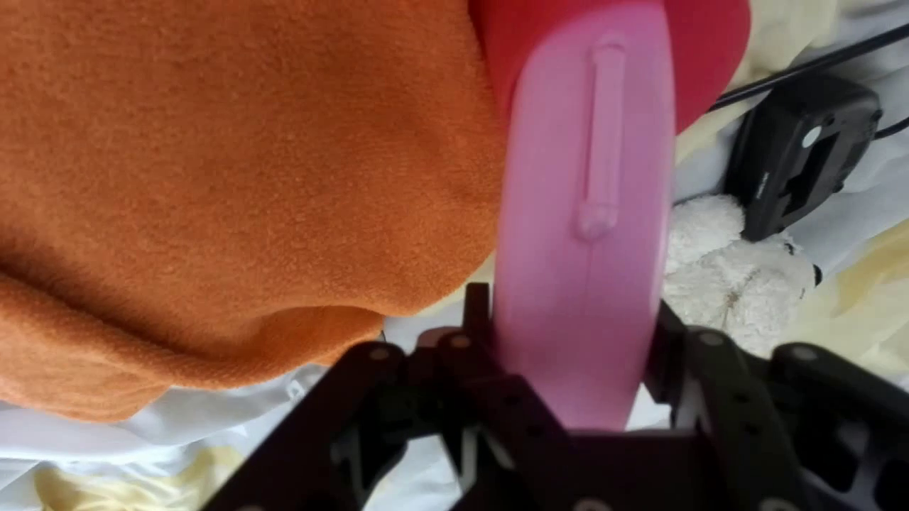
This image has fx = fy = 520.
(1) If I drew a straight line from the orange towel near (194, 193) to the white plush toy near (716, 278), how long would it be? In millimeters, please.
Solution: 313 millimetres.
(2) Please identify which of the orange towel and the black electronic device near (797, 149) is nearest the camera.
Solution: The orange towel.
